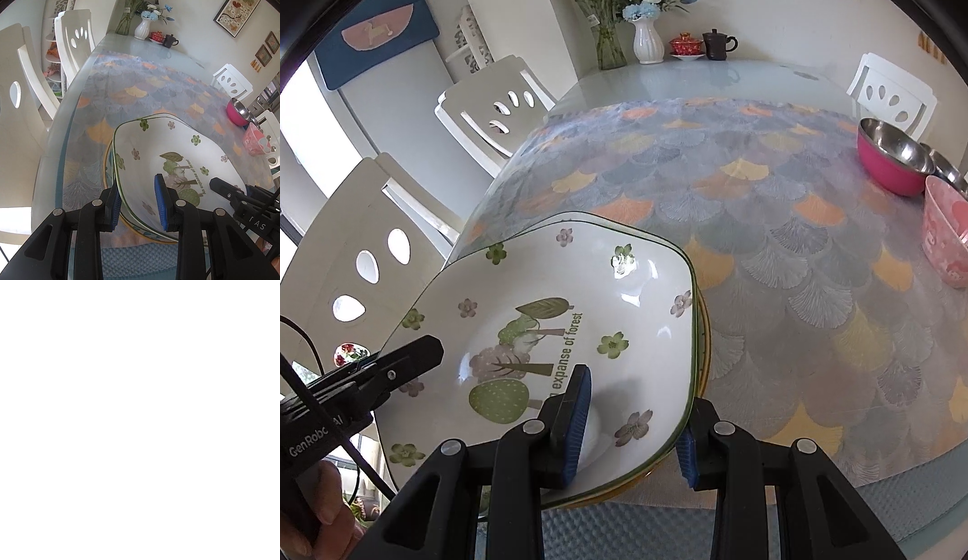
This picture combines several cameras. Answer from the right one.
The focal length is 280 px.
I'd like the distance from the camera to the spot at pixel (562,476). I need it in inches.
roughly 2.4 inches
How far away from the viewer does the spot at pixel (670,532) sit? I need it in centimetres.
roughly 10.8 centimetres
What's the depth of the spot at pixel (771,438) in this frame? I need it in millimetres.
roughly 128 millimetres
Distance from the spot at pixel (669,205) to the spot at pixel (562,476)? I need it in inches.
roughly 9.3 inches
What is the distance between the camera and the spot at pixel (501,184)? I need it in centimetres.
roughly 35.3 centimetres
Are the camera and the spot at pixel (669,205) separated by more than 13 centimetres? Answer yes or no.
yes
